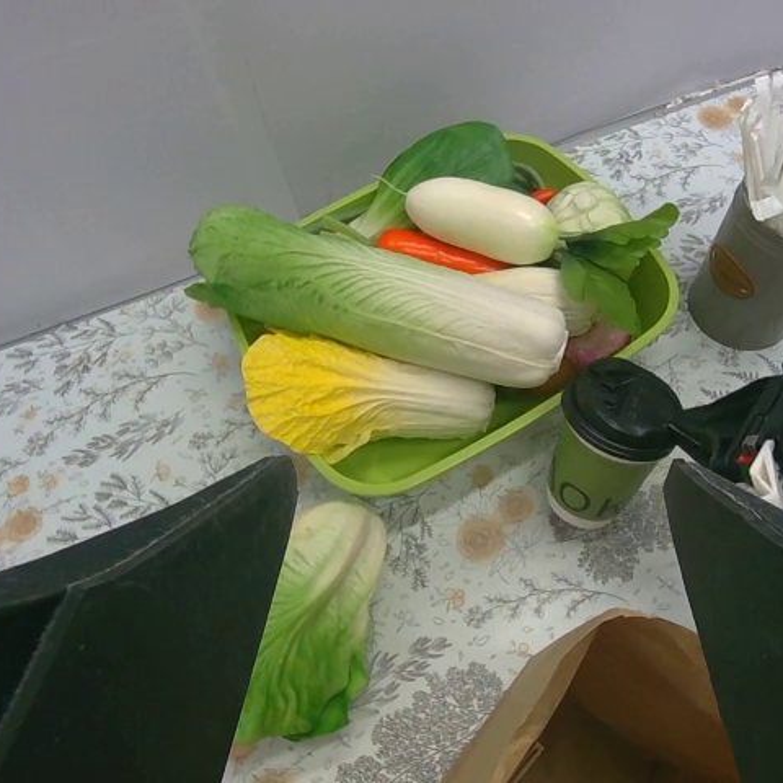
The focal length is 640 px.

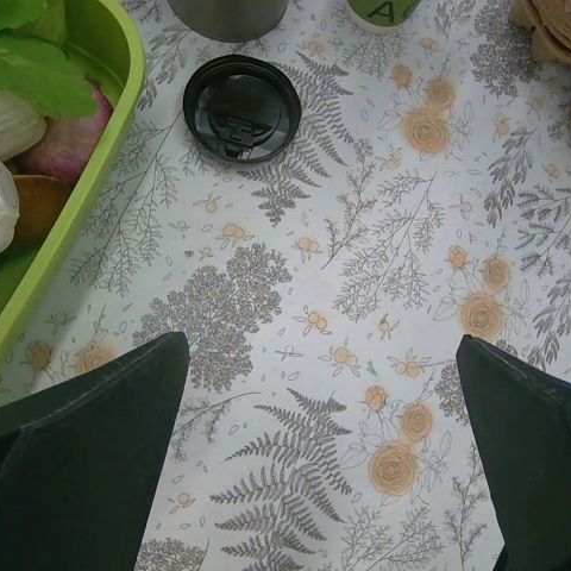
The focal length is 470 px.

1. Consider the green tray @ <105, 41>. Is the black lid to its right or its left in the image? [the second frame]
Right
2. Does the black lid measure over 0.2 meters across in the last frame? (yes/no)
No
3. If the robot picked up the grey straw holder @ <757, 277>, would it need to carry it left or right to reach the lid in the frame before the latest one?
Left
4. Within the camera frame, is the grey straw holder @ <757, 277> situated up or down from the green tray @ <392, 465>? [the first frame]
Up
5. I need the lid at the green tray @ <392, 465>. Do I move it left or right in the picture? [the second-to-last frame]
Left
